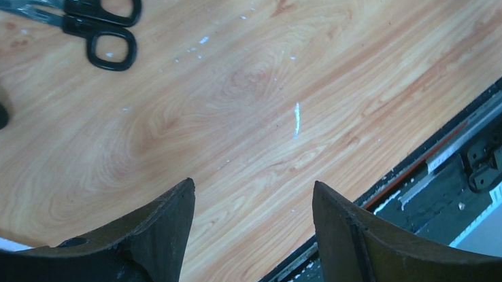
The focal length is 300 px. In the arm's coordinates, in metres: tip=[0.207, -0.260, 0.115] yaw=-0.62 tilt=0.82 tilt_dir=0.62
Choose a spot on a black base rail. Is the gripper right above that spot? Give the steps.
Black base rail: pixel (487, 165)
Where the gripper would land: (210, 157)
Gap right in the picture ≈ 0.352 m
Gap up in the picture ≈ -0.021 m
Picture right, in the arm's axes = (cos(yaw), sin(yaw)) = (cos(-0.62), sin(-0.62)) = (0.814, -0.581)
Picture up, in the arm's axes = (-sin(yaw), cos(yaw)) = (0.581, 0.814)
Move = gap right * picture right + gap up * picture up = 0.352 * (0.814, -0.581) + (-0.021) * (0.581, 0.814) = (0.274, -0.222) m
New position = tip + move = (0.207, -0.260) + (0.274, -0.222) = (0.481, -0.482) m
Length of the move = sqrt(0.274^2 + (-0.222)^2) = 0.353 m
Lined up (within 0.02 m)? 0.353 >= 0.02, so no
